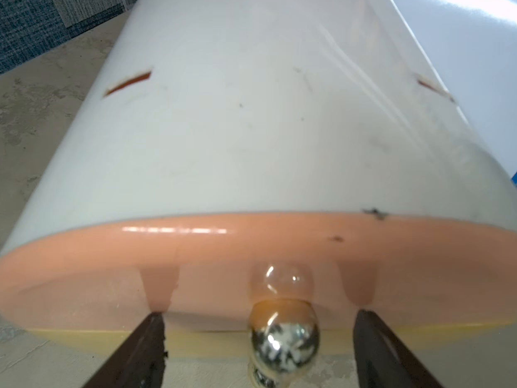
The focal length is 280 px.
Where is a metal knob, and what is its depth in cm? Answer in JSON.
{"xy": [283, 323], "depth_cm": 8.0}
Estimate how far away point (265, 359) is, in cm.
8.1
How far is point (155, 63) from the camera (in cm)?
10.3
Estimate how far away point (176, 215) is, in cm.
6.5
